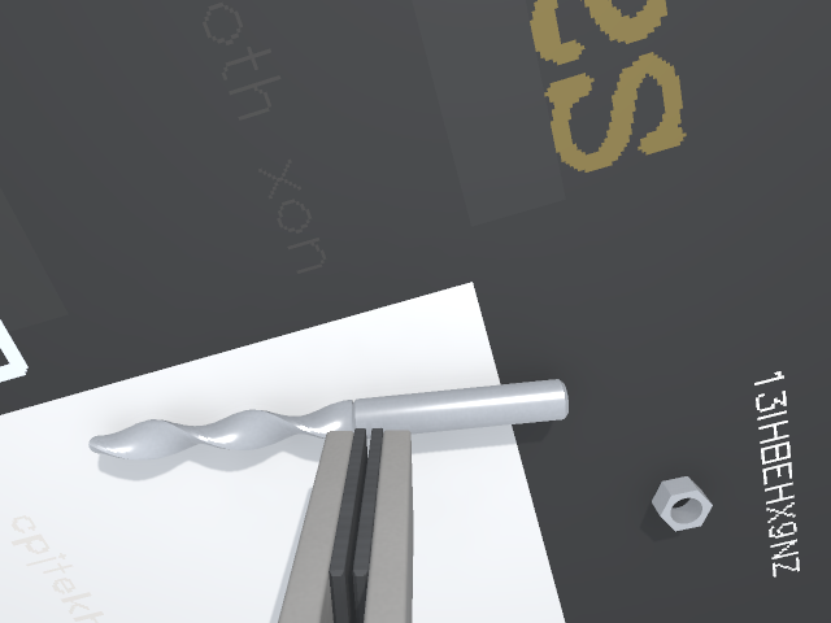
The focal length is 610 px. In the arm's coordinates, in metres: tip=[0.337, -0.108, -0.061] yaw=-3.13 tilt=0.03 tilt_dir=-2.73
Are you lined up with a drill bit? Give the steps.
Drill bit: at (348, 417)
Where the gripper would land: (375, 428)
Offset right in the picture ≈ -0.005 m
Offset up in the picture ≈ 0.006 m
Picture right, in the arm's axes = (cos(yaw), sin(yaw)) = (cos(-3.13), sin(-3.13)) = (-1.000, -0.012)
Picture up, in the arm's axes = (-sin(yaw), cos(yaw)) = (0.012, -1.000)
Move = offset right × picture right + offset up × picture up = -0.005 × (-1.000, -0.012) + 0.006 × (0.012, -1.000) = (0.005, -0.006) m
Target = tip + move = (0.337, -0.108) + (0.005, -0.006) = (0.342, -0.114) m
Distance to move = √(0.005² + (-0.006)²) = 0.008 m
Lined up (within 0.02 m)? 0.008 < 0.02, so yes
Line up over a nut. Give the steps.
Nut: at (686, 512)
Where the gripper would land: (375, 428)
Offset right in the picture ≈ 0.067 m
Offset up in the picture ≈ -0.022 m
Picture right, in the arm's axes = (cos(yaw), sin(yaw)) = (cos(-3.13), sin(-3.13)) = (-1.000, -0.012)
Picture up, in the arm's axes = (-sin(yaw), cos(yaw)) = (0.012, -1.000)
Move = offset right × picture right + offset up × picture up = 0.067 × (-1.000, -0.012) + (-0.022) × (0.012, -1.000) = (-0.067, 0.021) m
Target = tip + move = (0.337, -0.108) + (-0.067, 0.021) = (0.270, -0.087) m
Distance to move = √((-0.067)² + 0.021²) = 0.070 m
Lined up already (within 0.02 m)? 0.070 ≥ 0.02, so no
